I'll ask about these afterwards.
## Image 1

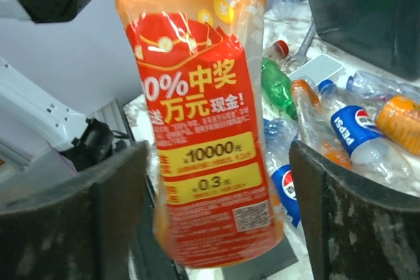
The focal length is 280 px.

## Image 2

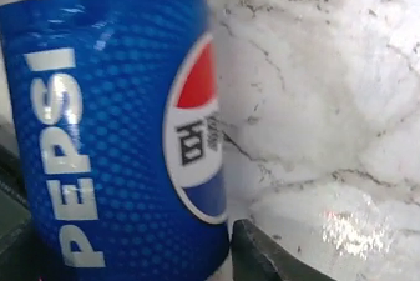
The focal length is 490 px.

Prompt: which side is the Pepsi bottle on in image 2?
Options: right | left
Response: left

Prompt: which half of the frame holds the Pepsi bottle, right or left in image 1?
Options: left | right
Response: right

